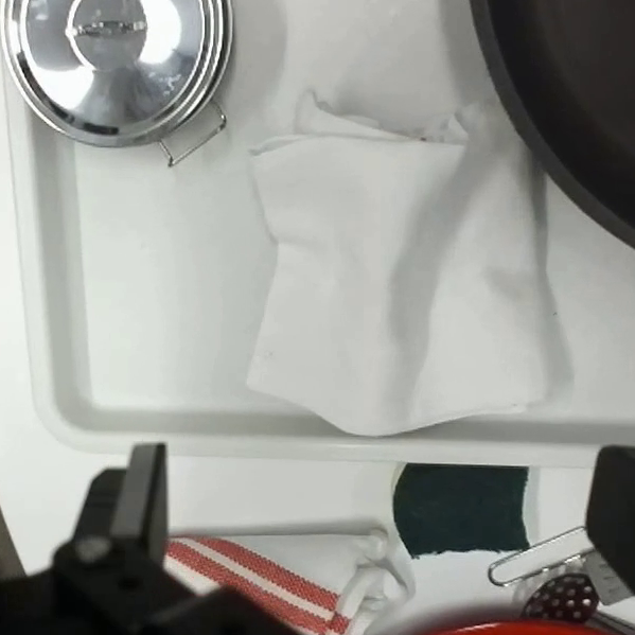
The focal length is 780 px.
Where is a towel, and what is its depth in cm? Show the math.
Location: (409, 332)
Edge pixels: (277, 263), (543, 268)
Span in pixels = √((543 − 277)² + (268 − 263)²) = 266 px
True span ≈ 12.6 cm
Depth = focal length × true span / span in pixels = 780 × 12.6 / 266 = 36.9 cm
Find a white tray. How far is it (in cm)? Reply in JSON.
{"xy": [145, 240], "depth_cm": 41.3}
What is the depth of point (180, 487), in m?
0.45
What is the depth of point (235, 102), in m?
0.39
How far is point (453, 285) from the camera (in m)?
0.37
